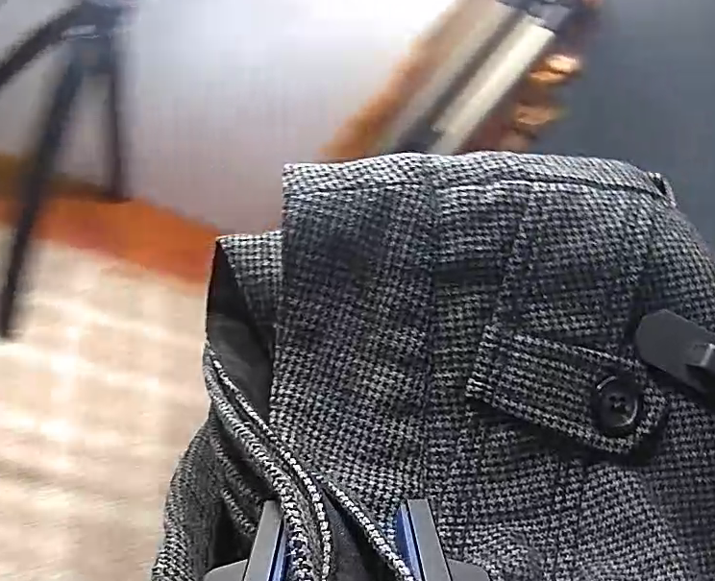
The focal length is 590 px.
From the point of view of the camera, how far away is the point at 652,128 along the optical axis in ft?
1.513

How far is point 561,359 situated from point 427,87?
264mm

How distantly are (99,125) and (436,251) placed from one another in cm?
29.8

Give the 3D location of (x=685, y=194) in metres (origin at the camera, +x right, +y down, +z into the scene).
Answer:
(0.326, -0.105, 0.523)

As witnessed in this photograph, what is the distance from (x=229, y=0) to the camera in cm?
33.2

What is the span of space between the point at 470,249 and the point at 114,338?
0.220 m

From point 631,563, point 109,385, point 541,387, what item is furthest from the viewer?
point 109,385

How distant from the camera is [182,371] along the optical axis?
326 mm

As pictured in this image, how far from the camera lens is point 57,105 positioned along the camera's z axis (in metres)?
0.255

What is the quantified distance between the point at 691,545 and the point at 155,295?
0.318 metres

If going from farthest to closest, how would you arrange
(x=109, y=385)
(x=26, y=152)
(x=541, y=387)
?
(x=26, y=152)
(x=109, y=385)
(x=541, y=387)

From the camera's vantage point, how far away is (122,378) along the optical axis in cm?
29.6

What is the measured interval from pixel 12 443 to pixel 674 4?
518 millimetres

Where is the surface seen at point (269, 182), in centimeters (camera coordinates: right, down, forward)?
(-6.5, -8.1, 43.5)

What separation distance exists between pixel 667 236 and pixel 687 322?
29mm

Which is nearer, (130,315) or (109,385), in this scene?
(109,385)

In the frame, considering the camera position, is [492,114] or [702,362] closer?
[702,362]

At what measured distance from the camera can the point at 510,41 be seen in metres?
0.345

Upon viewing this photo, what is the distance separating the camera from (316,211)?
0.615ft

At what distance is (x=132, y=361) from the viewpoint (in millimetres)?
308

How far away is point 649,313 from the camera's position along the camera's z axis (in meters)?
0.168

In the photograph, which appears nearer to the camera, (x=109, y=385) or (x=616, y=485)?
(x=616, y=485)

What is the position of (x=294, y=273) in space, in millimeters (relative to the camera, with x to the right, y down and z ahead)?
(-20, -6, 186)
